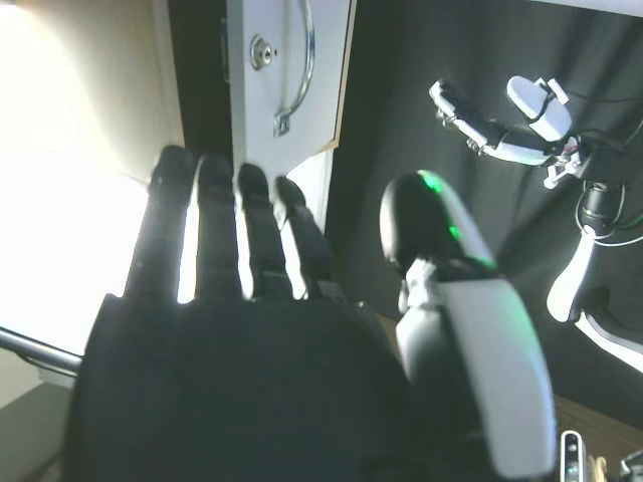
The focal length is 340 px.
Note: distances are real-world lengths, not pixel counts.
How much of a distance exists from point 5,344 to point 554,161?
2.387 ft

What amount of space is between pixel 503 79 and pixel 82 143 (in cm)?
87.9

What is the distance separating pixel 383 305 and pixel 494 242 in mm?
501

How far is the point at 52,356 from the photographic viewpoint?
1.174 feet

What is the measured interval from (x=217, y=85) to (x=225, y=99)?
11 mm

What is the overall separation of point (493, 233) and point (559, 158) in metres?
0.537

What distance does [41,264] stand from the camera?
0.346 meters

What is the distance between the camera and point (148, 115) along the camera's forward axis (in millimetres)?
270

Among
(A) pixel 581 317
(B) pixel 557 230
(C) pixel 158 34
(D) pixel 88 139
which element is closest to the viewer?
(C) pixel 158 34

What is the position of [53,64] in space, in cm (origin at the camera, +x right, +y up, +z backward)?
(-25.7, 18.5, -29.7)

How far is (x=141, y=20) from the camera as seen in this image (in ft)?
0.757

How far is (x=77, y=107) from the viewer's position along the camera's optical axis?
1.009 ft

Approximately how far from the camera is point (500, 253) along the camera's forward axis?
3.295 feet

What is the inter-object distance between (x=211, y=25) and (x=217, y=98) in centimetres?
4.6

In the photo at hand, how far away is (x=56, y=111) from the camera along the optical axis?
0.313 m

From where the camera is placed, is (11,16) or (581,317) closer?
(11,16)

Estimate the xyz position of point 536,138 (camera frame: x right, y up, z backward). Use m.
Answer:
(0.289, 0.180, -0.468)

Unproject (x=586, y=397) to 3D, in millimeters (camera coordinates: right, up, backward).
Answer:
(840, -437, -1079)

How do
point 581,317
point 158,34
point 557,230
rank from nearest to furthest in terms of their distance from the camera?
point 158,34 < point 581,317 < point 557,230

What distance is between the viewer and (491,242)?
1002 millimetres

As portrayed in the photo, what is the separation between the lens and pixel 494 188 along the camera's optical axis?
928mm
